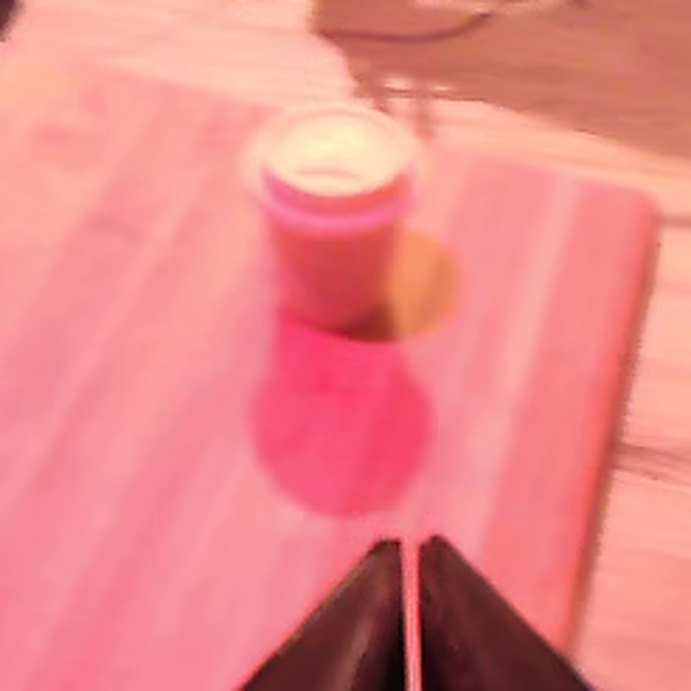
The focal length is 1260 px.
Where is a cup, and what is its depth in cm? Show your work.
Pixel: (332, 167)
Edge pixels: (334, 105), (334, 327)
Apparent size = 327 - 105 = 222 px
True size ≈ 4.8 cm
Depth = focal length * true size / apparent size = 1260 * 4.8 / 222 = 27.2 cm
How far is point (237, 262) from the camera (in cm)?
28.8
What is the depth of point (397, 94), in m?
1.499
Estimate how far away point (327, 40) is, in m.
1.556
